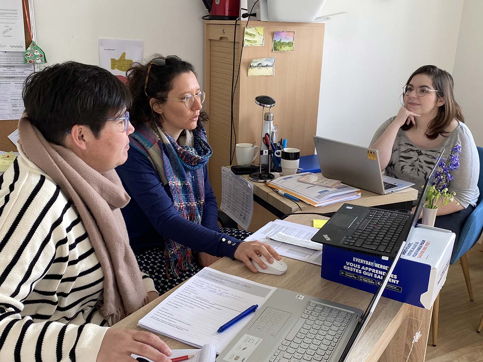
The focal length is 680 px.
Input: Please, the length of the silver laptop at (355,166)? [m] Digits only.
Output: 0.38
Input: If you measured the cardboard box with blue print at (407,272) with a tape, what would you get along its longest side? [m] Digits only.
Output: 0.30
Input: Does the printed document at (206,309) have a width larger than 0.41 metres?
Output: No
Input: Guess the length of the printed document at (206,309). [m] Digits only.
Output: 0.32
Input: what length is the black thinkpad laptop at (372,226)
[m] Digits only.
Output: 0.28
